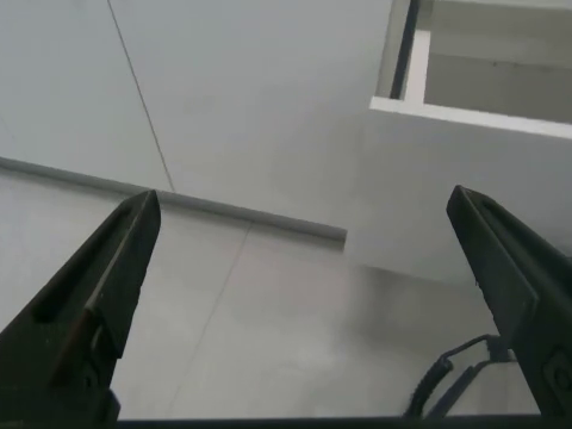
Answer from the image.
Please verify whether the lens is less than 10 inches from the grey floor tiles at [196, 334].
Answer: No
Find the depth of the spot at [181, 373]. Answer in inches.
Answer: Approximately 28.4 inches
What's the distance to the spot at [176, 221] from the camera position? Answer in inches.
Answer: Approximately 37.0 inches
